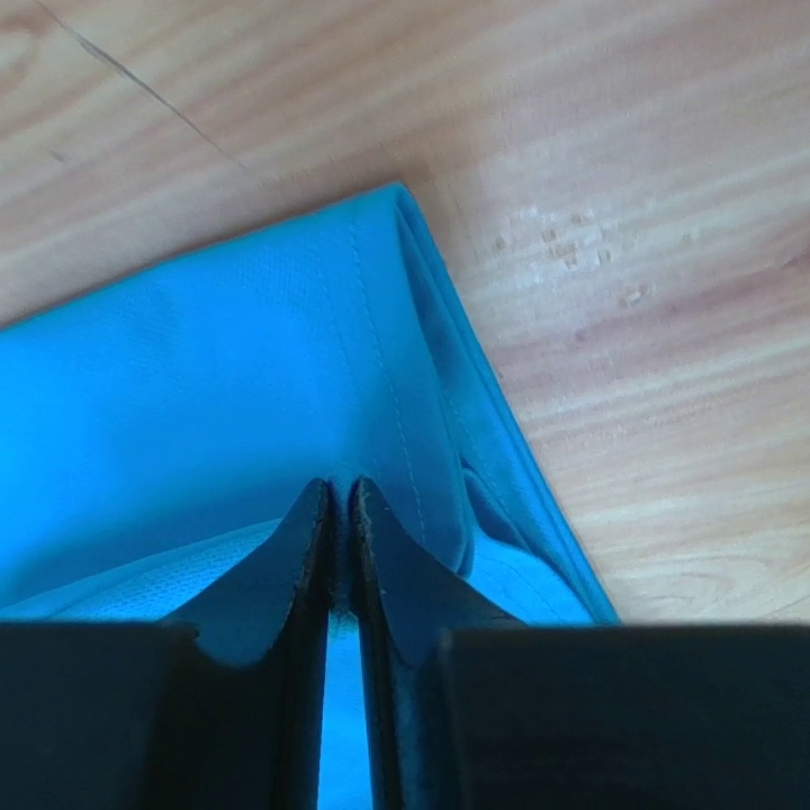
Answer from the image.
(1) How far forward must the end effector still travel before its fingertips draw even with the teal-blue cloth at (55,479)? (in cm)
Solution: 2.6
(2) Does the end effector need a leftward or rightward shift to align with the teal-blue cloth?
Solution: left
